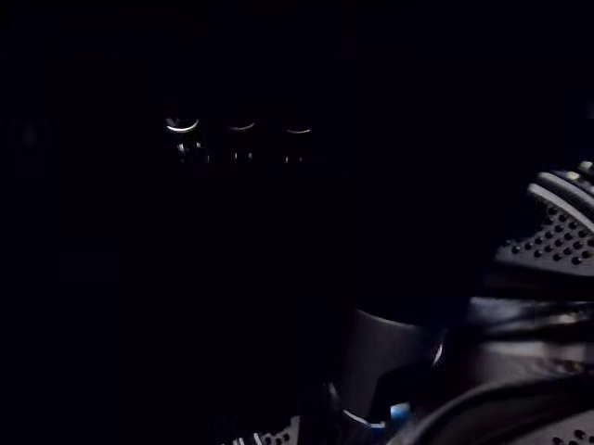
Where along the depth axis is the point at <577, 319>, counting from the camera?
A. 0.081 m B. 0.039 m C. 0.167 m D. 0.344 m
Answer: C
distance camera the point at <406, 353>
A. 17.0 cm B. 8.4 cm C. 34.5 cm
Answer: B
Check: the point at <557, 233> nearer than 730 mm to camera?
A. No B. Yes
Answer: B
